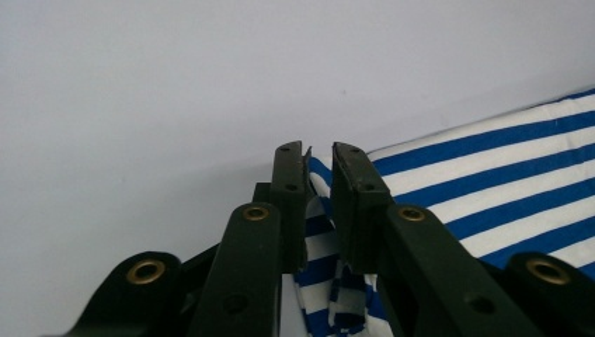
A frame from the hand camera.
Q1. What depth does the camera see the striped shirt @ (491, 183) at in inches? Return JSON.
A1. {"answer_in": 6.5}

Q2. What depth does the camera see pixel (337, 77) at in inches? Return JSON.
A2. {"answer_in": 7.1}

Q3. What depth does the camera see pixel (414, 127) at in inches? Return JSON.
A3. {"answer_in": 6.8}

Q4. What depth does the camera see pixel (330, 83) at in inches? Return JSON.
A4. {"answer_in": 7.0}

Q5. What depth does the camera see pixel (576, 211) at in inches? Return JSON.
A5. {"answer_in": 6.6}

Q6. What depth does the camera see pixel (371, 186) at in inches? Return JSON.
A6. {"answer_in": 3.0}

Q7. How far into the scene is pixel (38, 294), counting from the camera in inches? Return JSON.
A7. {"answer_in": 4.1}

